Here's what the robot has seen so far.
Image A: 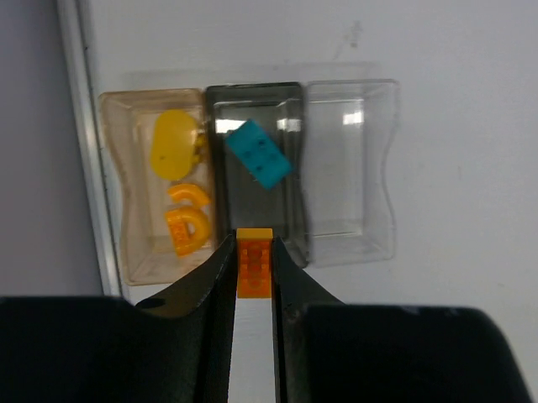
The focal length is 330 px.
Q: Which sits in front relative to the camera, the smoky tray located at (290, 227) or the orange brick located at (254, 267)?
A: orange brick
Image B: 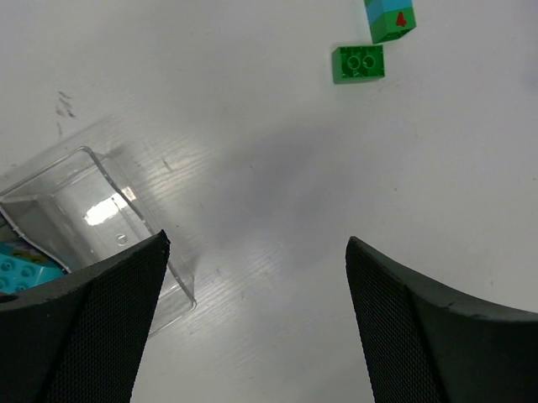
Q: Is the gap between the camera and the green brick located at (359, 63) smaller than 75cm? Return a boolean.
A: true
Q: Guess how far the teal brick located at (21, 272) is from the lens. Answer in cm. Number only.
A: 27.4
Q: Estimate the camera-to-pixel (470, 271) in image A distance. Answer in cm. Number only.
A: 38.6
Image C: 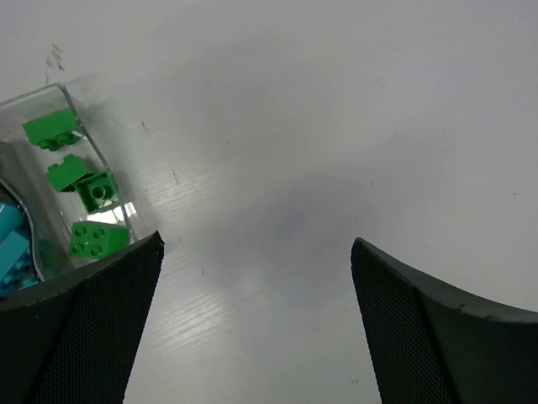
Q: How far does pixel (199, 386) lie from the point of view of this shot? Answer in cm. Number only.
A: 34.5
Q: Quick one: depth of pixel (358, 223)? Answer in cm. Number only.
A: 36.5
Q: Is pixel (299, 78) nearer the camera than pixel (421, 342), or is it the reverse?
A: pixel (421, 342)
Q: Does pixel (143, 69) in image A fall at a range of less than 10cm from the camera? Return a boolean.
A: false
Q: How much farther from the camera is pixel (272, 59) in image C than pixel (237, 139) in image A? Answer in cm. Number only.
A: 5.4
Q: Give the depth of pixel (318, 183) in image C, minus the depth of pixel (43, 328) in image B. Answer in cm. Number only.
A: 28.9
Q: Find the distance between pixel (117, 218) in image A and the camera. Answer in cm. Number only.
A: 34.6
